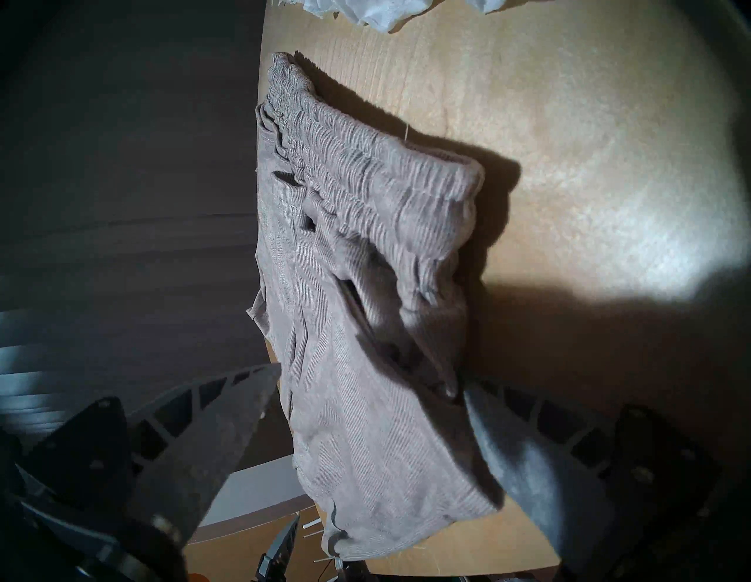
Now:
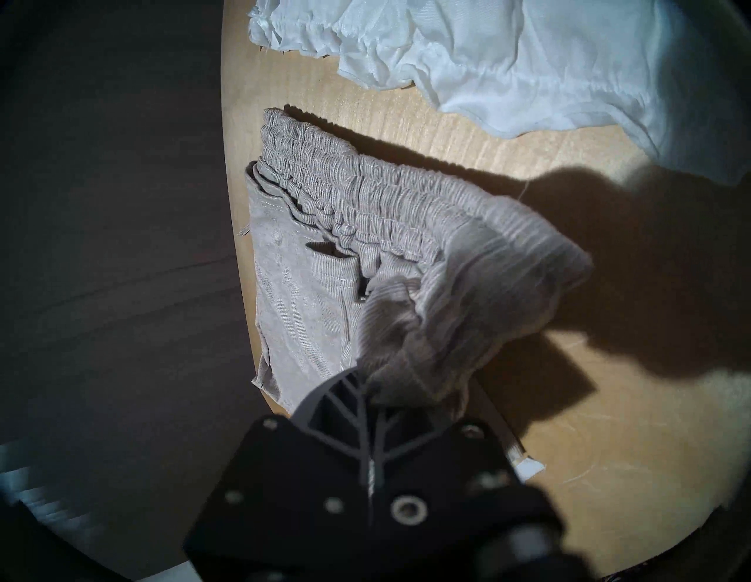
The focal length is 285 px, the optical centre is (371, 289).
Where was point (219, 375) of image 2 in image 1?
[241, 325]
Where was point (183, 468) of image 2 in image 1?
hidden
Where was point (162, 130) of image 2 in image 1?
[224, 84]
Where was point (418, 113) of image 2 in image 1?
[351, 33]
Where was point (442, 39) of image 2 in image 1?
out of view
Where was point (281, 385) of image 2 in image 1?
[271, 320]
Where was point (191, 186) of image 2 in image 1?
[242, 140]
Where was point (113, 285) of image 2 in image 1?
[158, 219]
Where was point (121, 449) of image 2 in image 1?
[136, 373]
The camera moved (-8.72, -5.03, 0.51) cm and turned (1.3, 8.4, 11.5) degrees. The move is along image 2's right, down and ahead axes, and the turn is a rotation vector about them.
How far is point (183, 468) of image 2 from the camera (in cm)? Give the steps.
Match in image 1: hidden, so can't triangulate
Depth by eye ≈ 156.1 cm
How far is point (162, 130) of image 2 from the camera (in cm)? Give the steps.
Match in image 1: (224, 84)
Lens distortion: too large to triangulate
Depth by eye ≈ 69.3 cm
